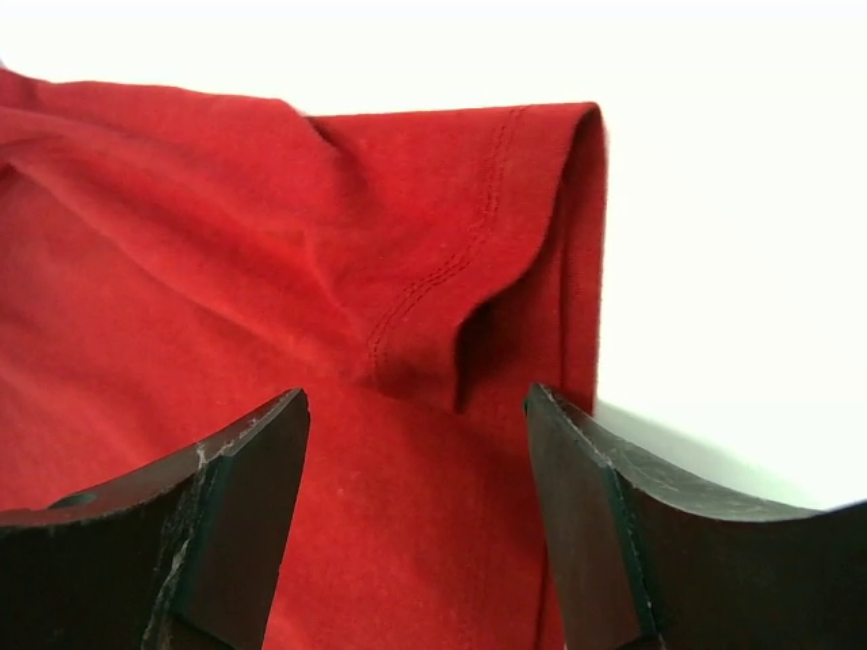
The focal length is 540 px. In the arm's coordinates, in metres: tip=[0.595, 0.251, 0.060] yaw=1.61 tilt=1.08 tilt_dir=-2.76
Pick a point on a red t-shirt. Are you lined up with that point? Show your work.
Red t-shirt: pixel (212, 253)
Where the gripper would land if it went straight down: (445, 396)
Error right in the picture: about -0.102 m
Error up in the picture: about 0.057 m
Picture right, in the arm's axes = (cos(yaw), sin(yaw)) = (cos(1.61), sin(1.61)) = (-0.039, 0.999)
Picture up, in the arm's axes = (-sin(yaw), cos(yaw)) = (-0.999, -0.039)
Move = error right * picture right + error up * picture up = -0.102 * (-0.039, 0.999) + 0.057 * (-0.999, -0.039) = (-0.053, -0.104) m
Goal = tip + move = (0.595, 0.251) + (-0.053, -0.104) = (0.542, 0.147) m
Distance to move = sqrt((-0.053)^2 + (-0.104)^2) = 0.117 m
Lined up (within 0.02 m)? 0.117 >= 0.02, so no
